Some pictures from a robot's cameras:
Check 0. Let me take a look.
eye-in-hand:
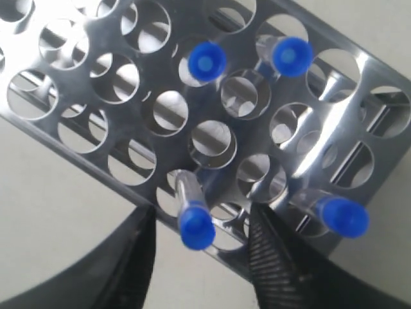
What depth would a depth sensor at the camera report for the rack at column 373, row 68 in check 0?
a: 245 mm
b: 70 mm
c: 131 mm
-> c
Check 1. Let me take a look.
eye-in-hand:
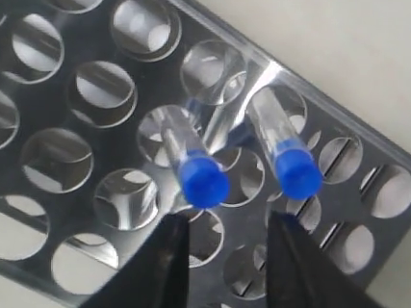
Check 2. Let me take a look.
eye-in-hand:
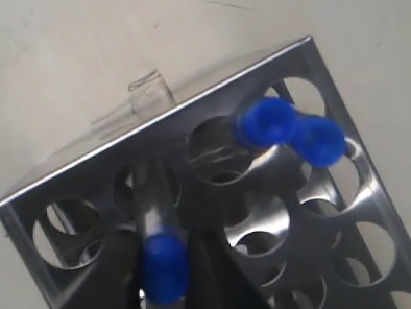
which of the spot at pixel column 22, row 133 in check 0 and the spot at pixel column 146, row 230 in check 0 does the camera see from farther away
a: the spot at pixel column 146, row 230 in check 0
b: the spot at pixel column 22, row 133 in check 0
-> b
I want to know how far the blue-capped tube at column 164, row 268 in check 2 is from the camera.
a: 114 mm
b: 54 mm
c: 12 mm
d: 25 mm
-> a
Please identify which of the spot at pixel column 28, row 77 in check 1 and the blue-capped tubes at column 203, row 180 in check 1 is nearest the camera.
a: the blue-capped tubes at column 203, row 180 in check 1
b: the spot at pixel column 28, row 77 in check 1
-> a
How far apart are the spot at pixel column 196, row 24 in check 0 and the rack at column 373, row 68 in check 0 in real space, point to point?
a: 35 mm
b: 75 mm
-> b
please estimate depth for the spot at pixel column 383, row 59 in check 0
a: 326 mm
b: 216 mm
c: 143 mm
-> b
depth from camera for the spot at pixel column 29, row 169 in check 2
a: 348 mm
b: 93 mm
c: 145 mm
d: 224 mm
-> d
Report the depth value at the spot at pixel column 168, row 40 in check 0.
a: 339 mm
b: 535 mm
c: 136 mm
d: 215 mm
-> c
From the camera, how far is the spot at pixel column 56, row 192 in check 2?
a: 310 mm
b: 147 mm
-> b
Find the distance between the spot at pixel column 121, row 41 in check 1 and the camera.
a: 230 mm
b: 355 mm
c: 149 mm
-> c
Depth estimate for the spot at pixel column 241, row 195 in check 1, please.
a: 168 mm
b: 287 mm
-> a
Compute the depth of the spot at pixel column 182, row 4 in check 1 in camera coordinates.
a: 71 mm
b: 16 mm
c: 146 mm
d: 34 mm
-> c
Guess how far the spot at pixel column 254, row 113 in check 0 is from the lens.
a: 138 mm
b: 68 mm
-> a
